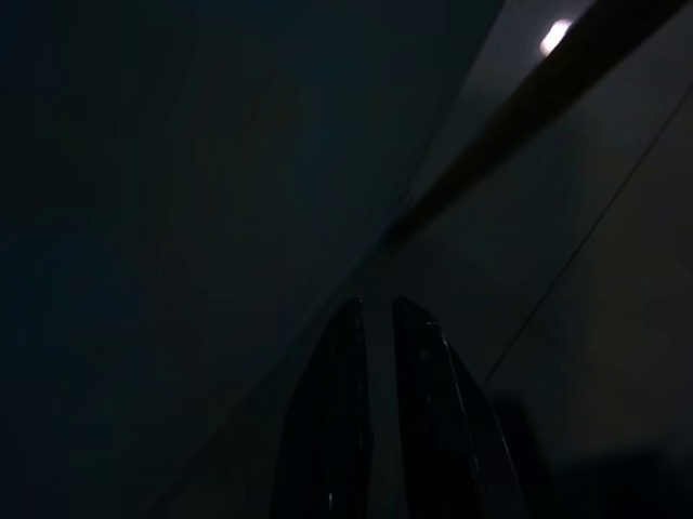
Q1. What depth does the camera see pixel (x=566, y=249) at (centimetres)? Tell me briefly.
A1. The camera is separated from pixel (x=566, y=249) by 74.0cm.

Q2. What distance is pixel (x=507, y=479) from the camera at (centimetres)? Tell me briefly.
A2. Seen from the camera, pixel (x=507, y=479) lies at a depth of 6.2cm.

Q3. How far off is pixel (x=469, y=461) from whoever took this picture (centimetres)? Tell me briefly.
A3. In this image, the depth of pixel (x=469, y=461) is roughly 6.4cm.

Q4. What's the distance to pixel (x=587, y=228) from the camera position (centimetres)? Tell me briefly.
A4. The range from the camera to pixel (x=587, y=228) is 75.3cm.

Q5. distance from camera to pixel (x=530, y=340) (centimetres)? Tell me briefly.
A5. The camera sees pixel (x=530, y=340) at a depth of 69.4cm.

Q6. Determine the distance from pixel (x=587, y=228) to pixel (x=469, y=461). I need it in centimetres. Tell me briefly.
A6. Pixel (x=587, y=228) and pixel (x=469, y=461) are 80.5cm apart.

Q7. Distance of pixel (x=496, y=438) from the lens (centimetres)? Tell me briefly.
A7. The estimated depth of pixel (x=496, y=438) from the camera is 6.8cm.

